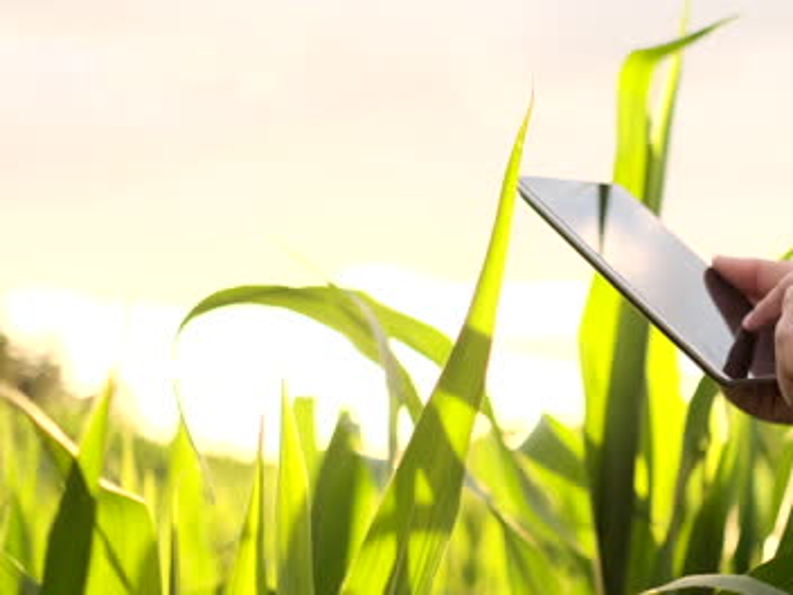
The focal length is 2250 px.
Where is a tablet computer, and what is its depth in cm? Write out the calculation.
Position in the image: (656, 276)
Endpoints: (521, 179), (773, 379)
Span in the image = sqrt((773 - 521)**2 + (379 - 179)**2) = 322 px
Real span ~ 22.5 cm
Depth = focal length * real span / span in the image = 2250 * 22.5 / 322 = 157.2 cm
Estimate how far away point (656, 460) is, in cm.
187.2
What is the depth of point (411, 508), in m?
1.50
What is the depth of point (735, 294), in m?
1.62
